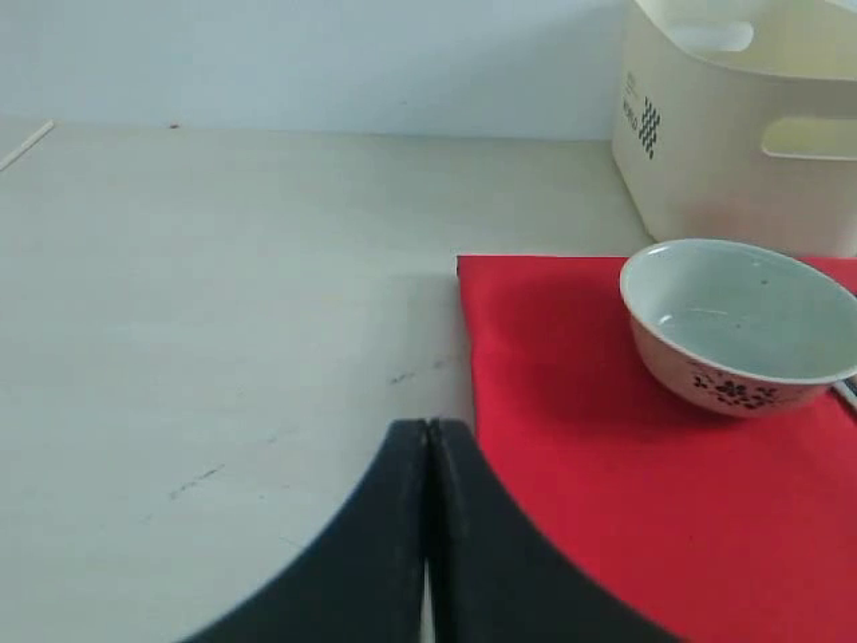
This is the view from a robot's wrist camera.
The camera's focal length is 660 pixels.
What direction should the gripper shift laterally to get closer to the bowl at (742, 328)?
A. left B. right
B
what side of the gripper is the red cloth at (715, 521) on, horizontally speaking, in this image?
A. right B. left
A
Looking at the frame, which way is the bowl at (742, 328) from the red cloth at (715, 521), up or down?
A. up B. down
A
